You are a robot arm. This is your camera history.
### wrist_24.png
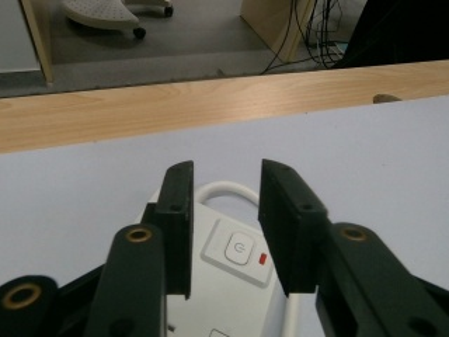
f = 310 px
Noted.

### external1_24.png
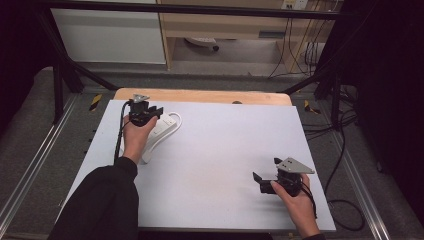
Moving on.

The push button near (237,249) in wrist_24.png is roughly 1.3 cm across.
